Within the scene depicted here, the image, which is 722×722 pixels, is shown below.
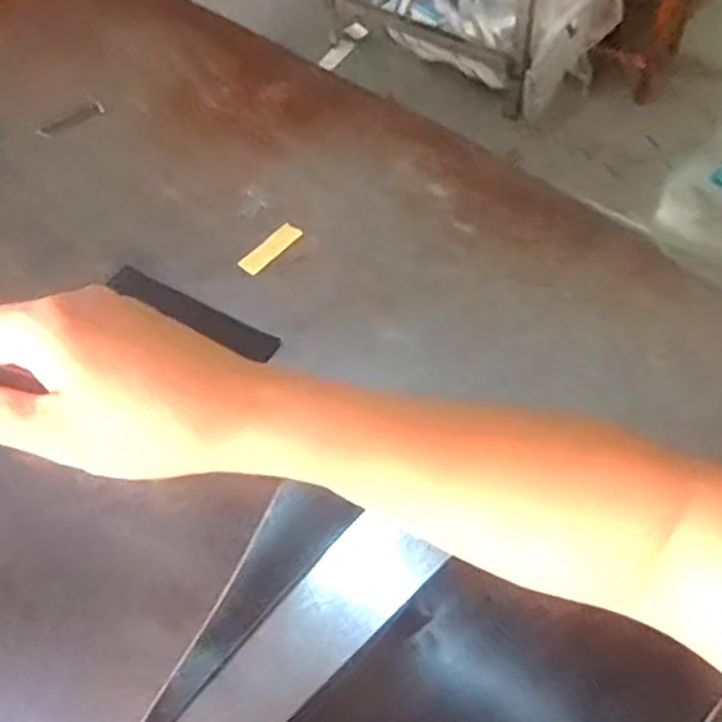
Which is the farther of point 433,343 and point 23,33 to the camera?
point 23,33

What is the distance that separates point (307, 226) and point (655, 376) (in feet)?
1.385

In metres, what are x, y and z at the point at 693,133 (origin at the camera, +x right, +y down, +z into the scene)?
(0.934, -0.641, 2.035)

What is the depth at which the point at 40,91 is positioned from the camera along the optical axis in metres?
1.048

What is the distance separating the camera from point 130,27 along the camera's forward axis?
1.108 meters

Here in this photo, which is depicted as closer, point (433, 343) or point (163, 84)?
point (433, 343)

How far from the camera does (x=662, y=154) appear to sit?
2.041m

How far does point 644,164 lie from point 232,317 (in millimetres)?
1645

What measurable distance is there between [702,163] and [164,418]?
208.1 cm

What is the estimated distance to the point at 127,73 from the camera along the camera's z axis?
1.061m

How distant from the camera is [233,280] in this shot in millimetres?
821

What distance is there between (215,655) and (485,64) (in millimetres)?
1980

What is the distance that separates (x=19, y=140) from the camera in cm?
98.8

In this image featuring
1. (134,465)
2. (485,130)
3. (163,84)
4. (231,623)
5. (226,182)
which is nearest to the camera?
(134,465)

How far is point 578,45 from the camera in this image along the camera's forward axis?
2118mm

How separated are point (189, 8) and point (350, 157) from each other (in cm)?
44.0

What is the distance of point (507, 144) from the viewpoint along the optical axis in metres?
2.313

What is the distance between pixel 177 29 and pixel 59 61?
0.183 meters

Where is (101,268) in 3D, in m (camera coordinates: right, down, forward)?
(-0.291, -0.104, 0.814)

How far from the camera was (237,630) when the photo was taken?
595 mm

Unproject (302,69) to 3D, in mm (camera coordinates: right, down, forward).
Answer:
(-84, -417, 1036)

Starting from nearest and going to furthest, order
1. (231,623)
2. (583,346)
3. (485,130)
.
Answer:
1. (231,623)
2. (583,346)
3. (485,130)

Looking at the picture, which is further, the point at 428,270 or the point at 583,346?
the point at 428,270
